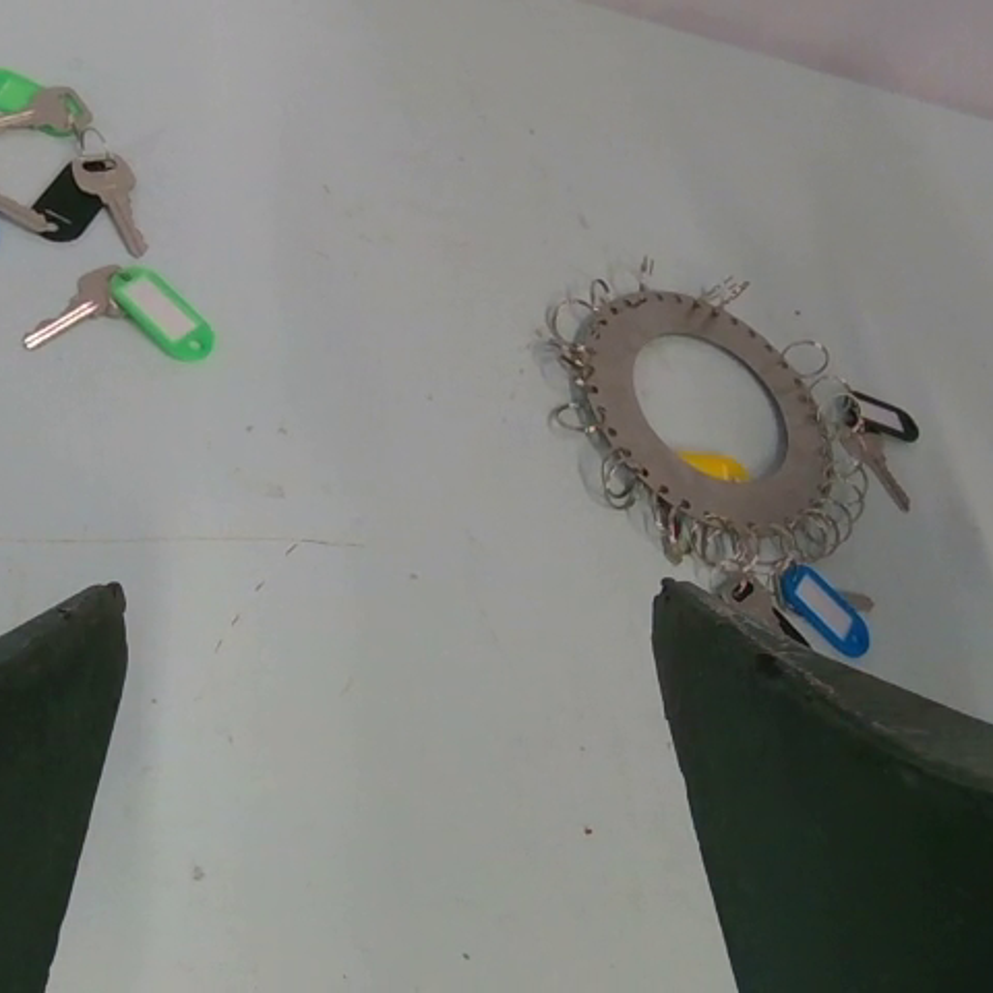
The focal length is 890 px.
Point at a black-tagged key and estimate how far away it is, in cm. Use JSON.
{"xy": [67, 201], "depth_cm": 36.5}
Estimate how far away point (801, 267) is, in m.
0.504
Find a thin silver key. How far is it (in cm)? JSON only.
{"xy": [92, 305], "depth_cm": 34.7}
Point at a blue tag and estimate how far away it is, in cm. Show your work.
Position in the image: (816, 600)
Edge pixels: (785, 573), (868, 648)
Apparent span = √((868 - 785)² + (648 - 573)²) = 112 px
True span ≈ 4.9 cm
Depth = focal length × true span / apparent span = 890 × 4.9 / 112 = 38.9 cm
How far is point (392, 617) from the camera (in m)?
0.329
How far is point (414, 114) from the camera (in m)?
0.460
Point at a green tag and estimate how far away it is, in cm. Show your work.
Position in the image: (145, 298)
Edge pixels: (119, 271), (205, 357)
Apparent span = √((205 - 119)² + (357 - 271)²) = 122 px
True span ≈ 5.0 cm
Depth = focal length × true span / apparent span = 890 × 5.0 / 122 = 36.5 cm
